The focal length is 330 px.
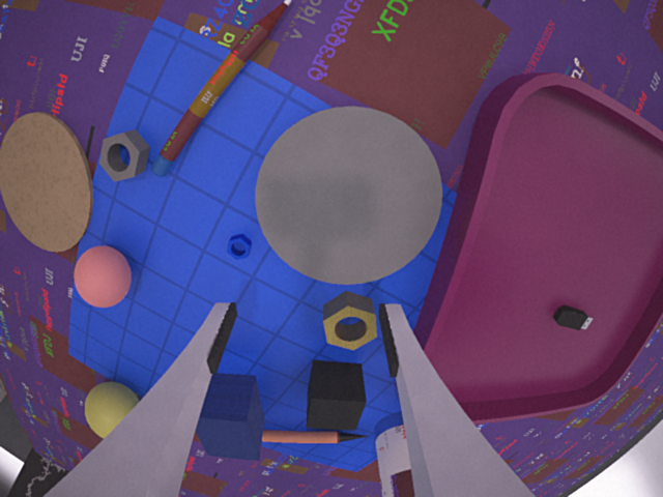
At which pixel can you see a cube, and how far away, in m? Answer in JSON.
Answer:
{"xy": [335, 396], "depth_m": 0.208}

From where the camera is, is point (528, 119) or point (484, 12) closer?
point (484, 12)

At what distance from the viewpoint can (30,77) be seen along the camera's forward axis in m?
0.135

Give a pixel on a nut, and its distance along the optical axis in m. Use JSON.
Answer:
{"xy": [351, 331], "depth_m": 0.216}

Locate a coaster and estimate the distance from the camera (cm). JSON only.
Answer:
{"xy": [348, 195], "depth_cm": 17.8}

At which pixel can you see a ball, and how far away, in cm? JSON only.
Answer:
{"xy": [103, 276], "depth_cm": 16.4}

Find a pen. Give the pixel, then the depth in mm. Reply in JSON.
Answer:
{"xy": [215, 89], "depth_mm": 145}

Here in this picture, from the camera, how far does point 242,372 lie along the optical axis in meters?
0.243

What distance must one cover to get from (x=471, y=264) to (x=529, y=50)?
13.9 centimetres

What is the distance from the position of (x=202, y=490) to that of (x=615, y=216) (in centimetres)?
58.0

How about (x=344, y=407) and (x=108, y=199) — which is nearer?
(x=108, y=199)

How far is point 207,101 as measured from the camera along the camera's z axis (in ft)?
0.483

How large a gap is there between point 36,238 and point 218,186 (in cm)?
16.1

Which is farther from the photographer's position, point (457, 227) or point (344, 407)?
point (344, 407)

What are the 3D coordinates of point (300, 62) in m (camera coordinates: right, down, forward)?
(-0.016, -0.094, 0.150)

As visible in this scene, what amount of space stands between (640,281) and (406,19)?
0.304 meters

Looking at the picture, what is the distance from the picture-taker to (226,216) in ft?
0.608

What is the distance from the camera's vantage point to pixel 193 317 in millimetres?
218

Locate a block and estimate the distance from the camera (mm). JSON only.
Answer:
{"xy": [232, 417], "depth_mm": 206}

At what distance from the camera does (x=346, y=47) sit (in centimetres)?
14.7

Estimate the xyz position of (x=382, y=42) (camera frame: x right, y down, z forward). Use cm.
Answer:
(2.6, -10.5, 14.6)

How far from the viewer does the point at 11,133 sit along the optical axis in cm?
14.5

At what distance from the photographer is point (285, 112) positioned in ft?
0.526
